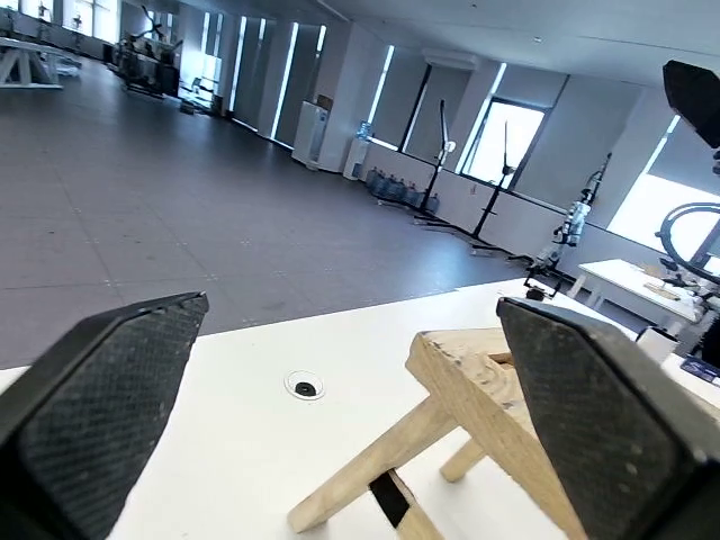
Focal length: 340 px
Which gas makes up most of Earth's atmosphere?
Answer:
Nitrogen makes up most of Earth's atmosphere.
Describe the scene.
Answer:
A gripper's two dark, textured fingers frame a white table with a wooden stool on it. Behind it is a large room with a grey floor, tall windows with grey blinds, and various stands and equipment. Large water bottles are lined up along the wall.
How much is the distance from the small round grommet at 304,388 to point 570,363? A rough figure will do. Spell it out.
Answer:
forty-five centimetres
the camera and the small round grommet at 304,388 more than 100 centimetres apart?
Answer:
no
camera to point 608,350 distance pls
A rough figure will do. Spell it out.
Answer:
six centimetres
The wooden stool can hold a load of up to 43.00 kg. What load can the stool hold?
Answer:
The stool can hold up to 43.00 kg.
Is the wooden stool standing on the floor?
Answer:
No, it is on the white table.
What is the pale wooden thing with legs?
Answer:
It looks like a small wooden stool.
